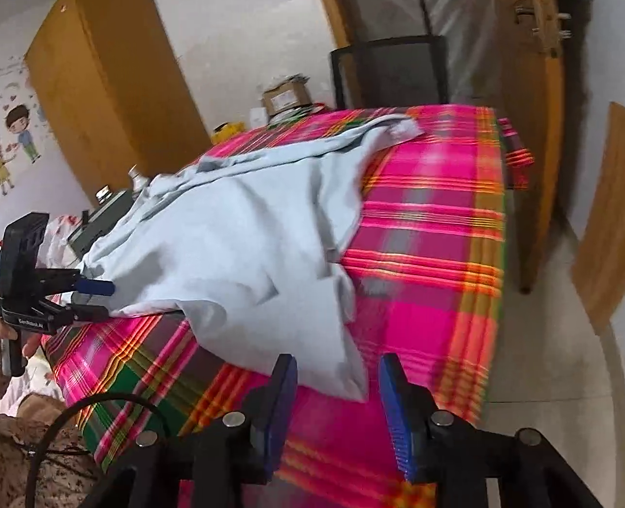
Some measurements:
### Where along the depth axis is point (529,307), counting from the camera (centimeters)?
roughly 79.9 centimeters

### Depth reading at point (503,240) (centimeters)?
roughly 21.0 centimeters

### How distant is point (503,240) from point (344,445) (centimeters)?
roughly 19.8 centimeters

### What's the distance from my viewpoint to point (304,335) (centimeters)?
roughly 18.6 centimeters

